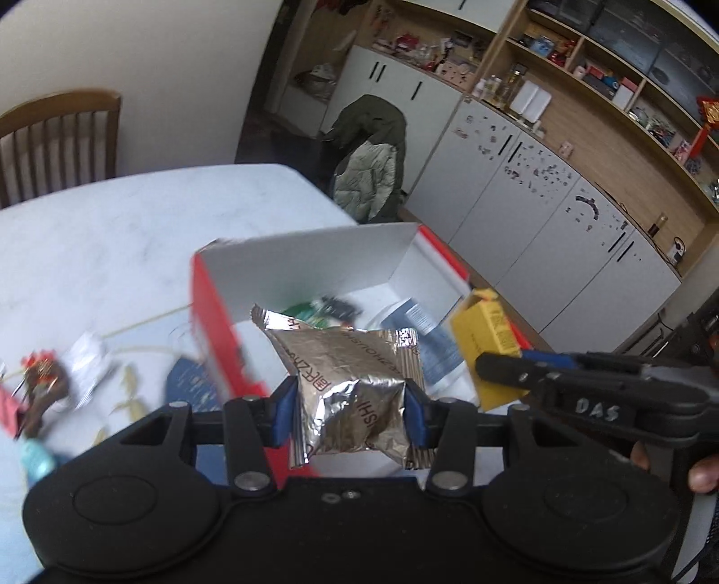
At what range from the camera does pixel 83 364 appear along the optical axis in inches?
8.44

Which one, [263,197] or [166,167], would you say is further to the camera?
[166,167]

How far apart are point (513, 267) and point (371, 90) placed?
151.8cm

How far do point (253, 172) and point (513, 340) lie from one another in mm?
514

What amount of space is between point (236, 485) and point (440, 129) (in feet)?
6.94

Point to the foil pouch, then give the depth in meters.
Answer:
(355,387), 0.133 meters

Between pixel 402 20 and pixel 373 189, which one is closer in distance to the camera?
pixel 373 189

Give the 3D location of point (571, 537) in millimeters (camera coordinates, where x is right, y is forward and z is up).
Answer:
(36, 37, -38)

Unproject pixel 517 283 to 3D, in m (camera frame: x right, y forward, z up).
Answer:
(0.945, 1.778, 0.138)

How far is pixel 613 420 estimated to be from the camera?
10.5 centimetres

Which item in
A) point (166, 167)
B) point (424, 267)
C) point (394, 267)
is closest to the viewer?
point (424, 267)

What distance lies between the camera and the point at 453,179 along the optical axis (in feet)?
6.04

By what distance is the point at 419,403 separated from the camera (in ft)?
0.38

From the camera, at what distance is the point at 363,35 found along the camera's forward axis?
1.88m

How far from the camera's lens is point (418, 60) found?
1.84 metres

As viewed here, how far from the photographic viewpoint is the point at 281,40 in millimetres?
2175

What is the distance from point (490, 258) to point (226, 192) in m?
1.70

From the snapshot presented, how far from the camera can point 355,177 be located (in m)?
1.32
